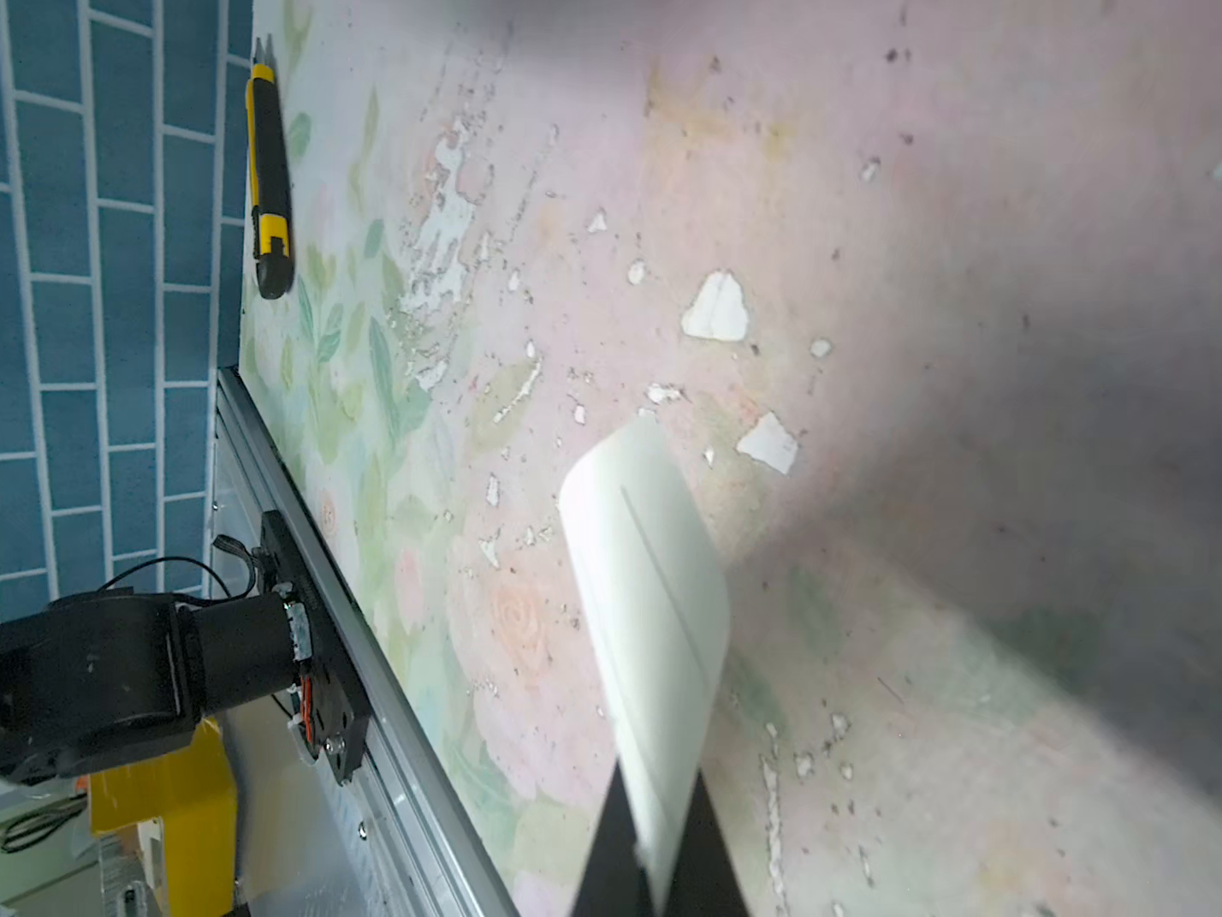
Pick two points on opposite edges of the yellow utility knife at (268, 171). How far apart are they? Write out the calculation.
Real size ≈ 16.9 cm
Opposite edges: (261, 38), (275, 299)
Size in pixels = √((275 − 261)² + (299 − 38)²) = 261 px
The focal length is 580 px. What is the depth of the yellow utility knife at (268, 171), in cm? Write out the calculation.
Depth = focal length × real size / size in pixels = 580 × 16.9 / 261 = 37.6 cm
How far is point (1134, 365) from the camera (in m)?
0.095
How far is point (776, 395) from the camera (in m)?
0.141
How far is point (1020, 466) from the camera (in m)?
0.106
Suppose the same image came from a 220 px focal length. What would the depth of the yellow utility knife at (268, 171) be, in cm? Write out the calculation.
Depth = focal length × real size / size in pixels = 220 × 16.9 / 261 = 14.2 cm
